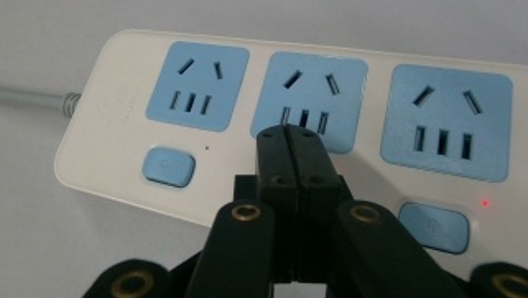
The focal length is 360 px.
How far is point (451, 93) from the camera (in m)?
0.109
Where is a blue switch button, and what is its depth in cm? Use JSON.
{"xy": [436, 224], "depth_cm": 9.8}
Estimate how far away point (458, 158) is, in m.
0.102
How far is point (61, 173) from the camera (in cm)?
13.5
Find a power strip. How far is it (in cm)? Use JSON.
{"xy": [443, 130], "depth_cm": 10.6}
